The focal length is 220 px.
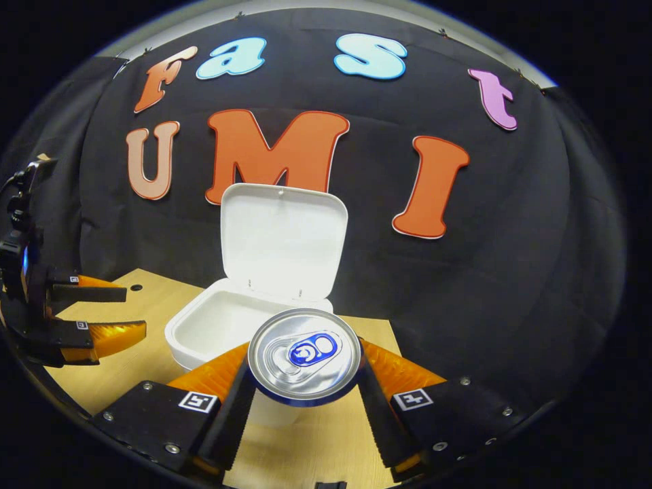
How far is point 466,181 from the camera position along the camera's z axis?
1.479 ft

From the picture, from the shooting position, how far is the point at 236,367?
9.8cm

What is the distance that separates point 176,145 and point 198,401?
2.148 feet

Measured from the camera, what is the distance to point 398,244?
561 millimetres

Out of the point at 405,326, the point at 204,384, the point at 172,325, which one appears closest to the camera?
the point at 204,384

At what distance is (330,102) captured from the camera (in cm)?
39.0

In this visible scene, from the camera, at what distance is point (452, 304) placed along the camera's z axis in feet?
1.992

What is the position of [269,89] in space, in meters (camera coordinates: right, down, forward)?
(-0.116, -0.415, 0.374)

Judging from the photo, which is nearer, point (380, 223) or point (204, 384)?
point (204, 384)

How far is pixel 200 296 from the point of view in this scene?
293 millimetres

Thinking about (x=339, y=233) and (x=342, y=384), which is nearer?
(x=342, y=384)

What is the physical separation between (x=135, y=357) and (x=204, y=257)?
446 millimetres

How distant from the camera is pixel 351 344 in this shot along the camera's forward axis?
118 millimetres

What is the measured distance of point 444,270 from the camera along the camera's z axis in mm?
588

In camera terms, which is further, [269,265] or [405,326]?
[405,326]

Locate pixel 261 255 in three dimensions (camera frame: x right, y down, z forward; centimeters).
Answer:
(-10.0, 2.0, 32.9)

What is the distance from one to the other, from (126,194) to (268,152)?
24.16 inches

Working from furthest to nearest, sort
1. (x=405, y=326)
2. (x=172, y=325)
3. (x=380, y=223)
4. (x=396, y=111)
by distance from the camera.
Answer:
(x=405, y=326), (x=380, y=223), (x=396, y=111), (x=172, y=325)

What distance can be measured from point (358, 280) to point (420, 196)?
323 millimetres

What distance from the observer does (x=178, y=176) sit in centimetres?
48.9

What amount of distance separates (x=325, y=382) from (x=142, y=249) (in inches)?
36.68

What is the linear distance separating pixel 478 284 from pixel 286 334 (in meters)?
0.679

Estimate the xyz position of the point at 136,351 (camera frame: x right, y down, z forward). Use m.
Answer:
(-0.530, 0.350, 0.364)
